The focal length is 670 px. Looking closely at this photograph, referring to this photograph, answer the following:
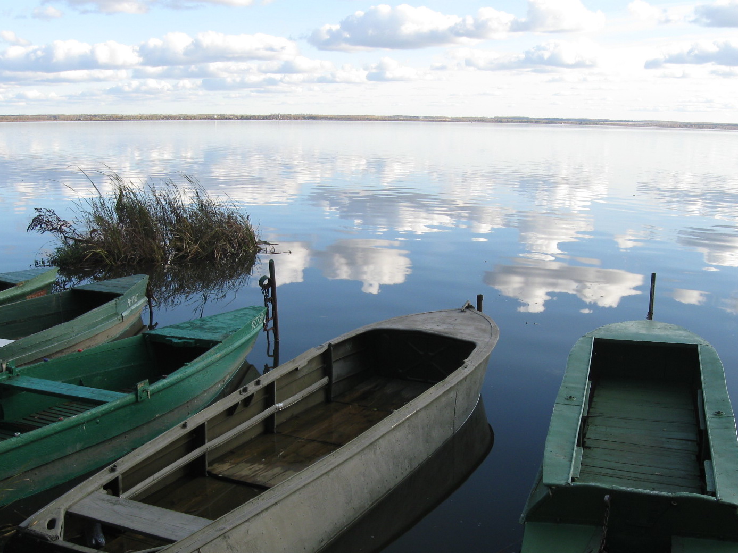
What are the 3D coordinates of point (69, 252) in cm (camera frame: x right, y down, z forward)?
(-757, -61, 1696)

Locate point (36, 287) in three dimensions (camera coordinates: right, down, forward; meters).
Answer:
(-5.66, 0.19, 11.41)

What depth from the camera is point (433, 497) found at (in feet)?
22.9

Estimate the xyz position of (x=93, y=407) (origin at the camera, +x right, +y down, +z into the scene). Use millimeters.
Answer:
(-2902, 1384, 7069)

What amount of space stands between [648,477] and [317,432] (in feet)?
11.1

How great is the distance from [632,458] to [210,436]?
408cm

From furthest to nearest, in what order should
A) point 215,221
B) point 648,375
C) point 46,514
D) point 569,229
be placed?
point 569,229 → point 215,221 → point 648,375 → point 46,514

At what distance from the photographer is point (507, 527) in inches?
254

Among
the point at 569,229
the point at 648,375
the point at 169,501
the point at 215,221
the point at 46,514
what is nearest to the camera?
the point at 46,514

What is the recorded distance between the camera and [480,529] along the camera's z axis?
21.1ft

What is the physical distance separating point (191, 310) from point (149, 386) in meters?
6.80

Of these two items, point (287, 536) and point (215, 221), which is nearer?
point (287, 536)

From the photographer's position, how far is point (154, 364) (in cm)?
908

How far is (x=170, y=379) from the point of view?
25.0ft

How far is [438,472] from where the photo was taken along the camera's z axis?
7.35 m

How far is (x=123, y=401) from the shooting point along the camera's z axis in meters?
7.00

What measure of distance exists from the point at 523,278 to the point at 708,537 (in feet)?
36.4

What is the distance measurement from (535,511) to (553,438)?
751 millimetres

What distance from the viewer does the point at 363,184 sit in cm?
3488

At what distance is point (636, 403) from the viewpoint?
25.2ft

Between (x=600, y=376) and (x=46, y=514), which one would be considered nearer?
(x=46, y=514)

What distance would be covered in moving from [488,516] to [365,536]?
131cm

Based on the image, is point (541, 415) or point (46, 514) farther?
point (541, 415)
